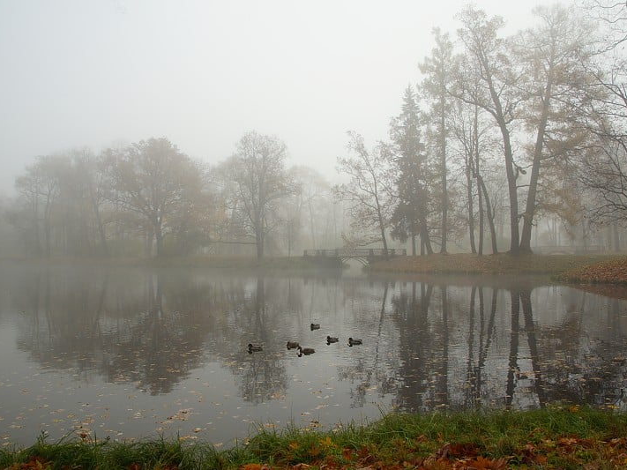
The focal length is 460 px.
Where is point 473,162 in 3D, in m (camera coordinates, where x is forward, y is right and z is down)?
(35.44, 12.32, -5.58)

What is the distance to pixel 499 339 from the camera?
36.0ft

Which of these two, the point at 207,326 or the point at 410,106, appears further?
the point at 410,106

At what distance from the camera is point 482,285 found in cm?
2397

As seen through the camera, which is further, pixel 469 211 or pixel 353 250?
pixel 353 250

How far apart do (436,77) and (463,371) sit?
30.3 metres

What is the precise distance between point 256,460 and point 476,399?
149 inches

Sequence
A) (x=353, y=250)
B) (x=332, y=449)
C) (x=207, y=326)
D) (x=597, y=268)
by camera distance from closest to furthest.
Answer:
1. (x=332, y=449)
2. (x=207, y=326)
3. (x=597, y=268)
4. (x=353, y=250)

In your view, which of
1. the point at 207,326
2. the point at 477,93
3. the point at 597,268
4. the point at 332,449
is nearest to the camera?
the point at 332,449

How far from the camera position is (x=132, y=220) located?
52.5m

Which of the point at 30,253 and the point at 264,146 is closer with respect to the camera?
the point at 264,146

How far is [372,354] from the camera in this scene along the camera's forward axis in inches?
399

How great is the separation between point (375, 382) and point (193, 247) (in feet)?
162

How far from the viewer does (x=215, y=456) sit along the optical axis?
4.63 metres

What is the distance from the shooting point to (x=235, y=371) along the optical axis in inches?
351

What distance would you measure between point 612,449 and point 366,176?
40618 mm

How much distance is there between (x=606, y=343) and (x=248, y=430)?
27.8 ft

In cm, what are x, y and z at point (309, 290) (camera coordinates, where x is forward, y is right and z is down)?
(2563, -24, 308)

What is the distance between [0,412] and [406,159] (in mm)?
37773

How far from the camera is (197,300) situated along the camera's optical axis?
70.1ft

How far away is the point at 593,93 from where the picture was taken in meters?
21.3

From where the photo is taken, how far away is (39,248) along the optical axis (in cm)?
6894

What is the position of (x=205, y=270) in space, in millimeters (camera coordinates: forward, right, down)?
(47242, -11016, 3584)
